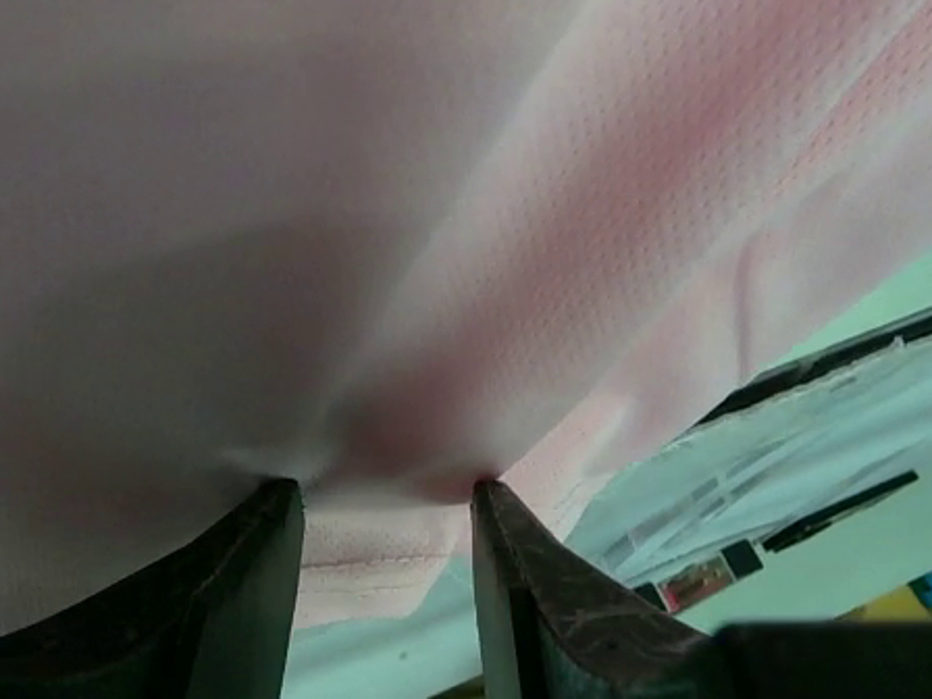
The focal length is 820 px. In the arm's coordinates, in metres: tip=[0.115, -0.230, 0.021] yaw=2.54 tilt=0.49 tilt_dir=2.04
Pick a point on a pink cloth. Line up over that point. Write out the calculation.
Pink cloth: pixel (169, 198)
Going straight down, the gripper lands at: (364, 458)
Error right in the picture ≈ -0.016 m
Error up in the picture ≈ 0.069 m
Picture right, in the arm's axes = (cos(yaw), sin(yaw)) = (cos(2.54), sin(2.54)) = (-0.824, 0.566)
Picture up, in the arm's axes = (-sin(yaw), cos(yaw)) = (-0.566, -0.824)
Move = error right × picture right + error up × picture up = -0.016 × (-0.824, 0.566) + 0.069 × (-0.566, -0.824) = (-0.026, -0.066) m
Goal = tip + move = (0.115, -0.230) + (-0.026, -0.066) = (0.089, -0.296) m
Length of the move = √((-0.026)² + (-0.066)²) = 0.071 m
Lined up before the move (within 0.02 m)? 0.071 ≥ 0.02, so no
